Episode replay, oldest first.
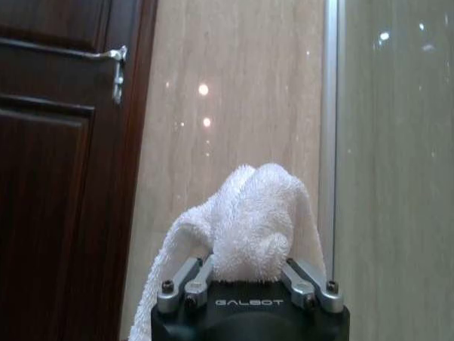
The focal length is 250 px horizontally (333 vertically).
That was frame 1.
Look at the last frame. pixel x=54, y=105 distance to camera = 774 millimetres
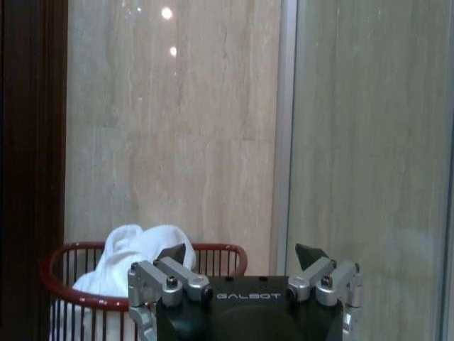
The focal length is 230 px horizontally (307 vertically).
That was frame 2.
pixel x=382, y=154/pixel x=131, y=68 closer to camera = pixel x=382, y=154
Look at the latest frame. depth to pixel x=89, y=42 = 529 millimetres
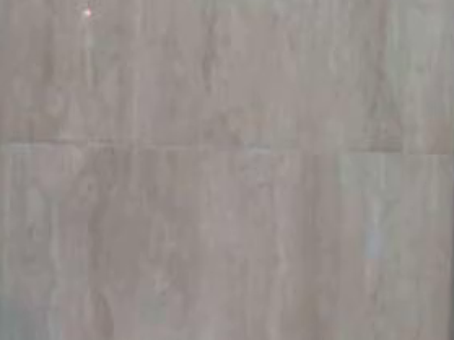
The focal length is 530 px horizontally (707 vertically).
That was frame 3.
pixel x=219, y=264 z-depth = 530 millimetres
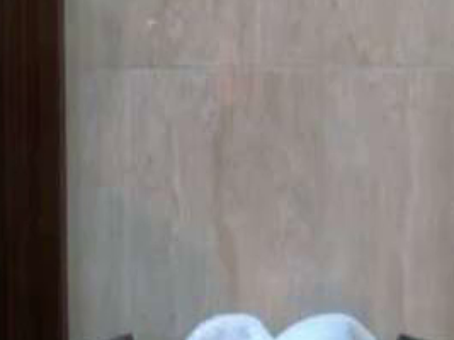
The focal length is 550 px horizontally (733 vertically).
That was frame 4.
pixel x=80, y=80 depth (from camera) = 525 millimetres
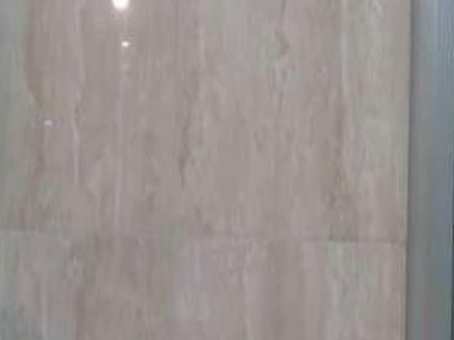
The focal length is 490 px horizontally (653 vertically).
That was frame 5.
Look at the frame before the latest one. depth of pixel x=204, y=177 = 523 millimetres
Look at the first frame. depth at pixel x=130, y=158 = 664 millimetres
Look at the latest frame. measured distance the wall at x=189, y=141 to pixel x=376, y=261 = 237 millimetres
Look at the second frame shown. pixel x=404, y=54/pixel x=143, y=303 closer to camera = pixel x=143, y=303
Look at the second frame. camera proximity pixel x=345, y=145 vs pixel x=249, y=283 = pixel x=249, y=283
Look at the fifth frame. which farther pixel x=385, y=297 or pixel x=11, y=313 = pixel x=385, y=297
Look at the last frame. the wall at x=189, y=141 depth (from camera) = 539 millimetres
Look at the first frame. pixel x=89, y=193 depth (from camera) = 750 millimetres
